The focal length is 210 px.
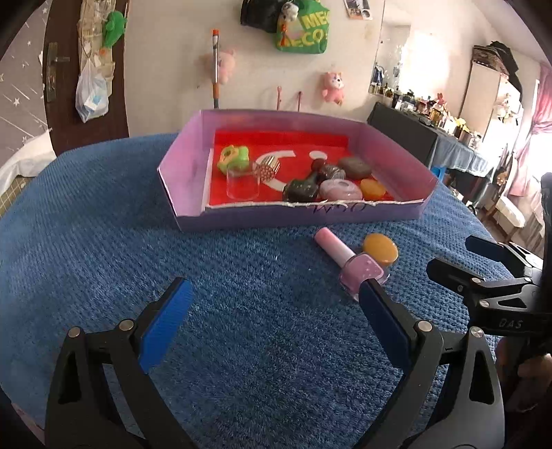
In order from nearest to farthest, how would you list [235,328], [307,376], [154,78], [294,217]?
[307,376], [235,328], [294,217], [154,78]

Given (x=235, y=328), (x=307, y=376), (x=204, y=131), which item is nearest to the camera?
(x=307, y=376)

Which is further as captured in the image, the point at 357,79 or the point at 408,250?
the point at 357,79

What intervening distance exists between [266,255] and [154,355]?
13.2 cm

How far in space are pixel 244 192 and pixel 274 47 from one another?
1308mm

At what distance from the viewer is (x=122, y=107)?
3.269 ft

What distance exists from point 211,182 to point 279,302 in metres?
0.175

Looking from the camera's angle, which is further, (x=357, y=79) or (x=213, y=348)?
(x=357, y=79)

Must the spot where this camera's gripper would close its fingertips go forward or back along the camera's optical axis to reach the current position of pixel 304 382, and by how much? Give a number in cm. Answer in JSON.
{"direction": "back", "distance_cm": 2.3}

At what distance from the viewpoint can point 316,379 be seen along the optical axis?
0.357ft

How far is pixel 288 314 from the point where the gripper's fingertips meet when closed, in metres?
0.038

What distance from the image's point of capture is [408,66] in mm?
1154

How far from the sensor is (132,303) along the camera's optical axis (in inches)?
5.10

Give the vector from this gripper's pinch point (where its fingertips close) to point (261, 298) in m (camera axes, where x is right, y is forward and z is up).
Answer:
(-0.010, 0.022, -0.024)

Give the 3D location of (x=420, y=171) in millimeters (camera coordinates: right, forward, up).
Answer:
(209, 248, 71)

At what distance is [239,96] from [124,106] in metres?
0.807

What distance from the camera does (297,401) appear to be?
96mm

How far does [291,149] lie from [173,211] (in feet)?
0.820

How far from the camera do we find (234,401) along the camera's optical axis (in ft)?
0.306

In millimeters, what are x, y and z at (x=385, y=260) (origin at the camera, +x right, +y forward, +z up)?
(102, 174, -36)

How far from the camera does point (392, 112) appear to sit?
1190mm

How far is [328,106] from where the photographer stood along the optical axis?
1.346 m

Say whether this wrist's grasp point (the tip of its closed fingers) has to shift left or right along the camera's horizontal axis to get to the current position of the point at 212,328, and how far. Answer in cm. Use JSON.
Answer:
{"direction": "left", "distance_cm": 4.3}

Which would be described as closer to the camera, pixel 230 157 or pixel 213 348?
pixel 213 348

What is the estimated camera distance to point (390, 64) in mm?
1148

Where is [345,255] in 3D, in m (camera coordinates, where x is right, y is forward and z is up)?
(0.062, 0.175, -0.029)

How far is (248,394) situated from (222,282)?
0.088 meters
